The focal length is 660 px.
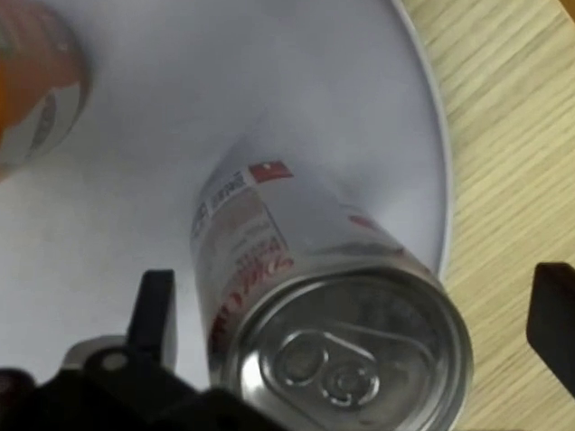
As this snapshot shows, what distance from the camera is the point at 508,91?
23.9 cm

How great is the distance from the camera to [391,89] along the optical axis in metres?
0.226

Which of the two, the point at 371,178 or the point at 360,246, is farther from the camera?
the point at 371,178

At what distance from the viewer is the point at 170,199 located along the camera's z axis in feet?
0.751

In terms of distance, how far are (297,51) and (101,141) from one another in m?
0.073

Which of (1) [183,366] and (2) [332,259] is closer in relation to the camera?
(2) [332,259]

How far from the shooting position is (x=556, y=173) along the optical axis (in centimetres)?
25.0

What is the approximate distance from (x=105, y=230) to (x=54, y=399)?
12.8 centimetres

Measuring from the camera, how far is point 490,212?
251mm

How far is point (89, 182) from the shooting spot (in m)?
0.224

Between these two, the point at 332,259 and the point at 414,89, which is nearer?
the point at 332,259

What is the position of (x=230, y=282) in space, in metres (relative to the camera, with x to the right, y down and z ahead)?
(-0.013, 0.015, 0.148)

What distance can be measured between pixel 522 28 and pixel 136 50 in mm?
131

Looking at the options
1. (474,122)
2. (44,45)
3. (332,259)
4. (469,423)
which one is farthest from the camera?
(469,423)

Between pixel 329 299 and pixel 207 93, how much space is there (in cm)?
11.0

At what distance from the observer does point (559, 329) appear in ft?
0.506

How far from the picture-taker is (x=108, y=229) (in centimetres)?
22.9

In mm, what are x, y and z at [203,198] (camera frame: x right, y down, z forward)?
(-29, -6, 223)

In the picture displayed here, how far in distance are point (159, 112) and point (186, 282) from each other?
0.203ft

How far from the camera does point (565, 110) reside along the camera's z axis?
244 mm

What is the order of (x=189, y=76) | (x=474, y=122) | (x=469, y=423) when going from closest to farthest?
(x=189, y=76) < (x=474, y=122) < (x=469, y=423)

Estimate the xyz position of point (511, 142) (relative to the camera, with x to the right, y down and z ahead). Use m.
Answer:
(0.079, -0.026, 0.244)

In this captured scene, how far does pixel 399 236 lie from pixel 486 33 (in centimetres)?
7.5
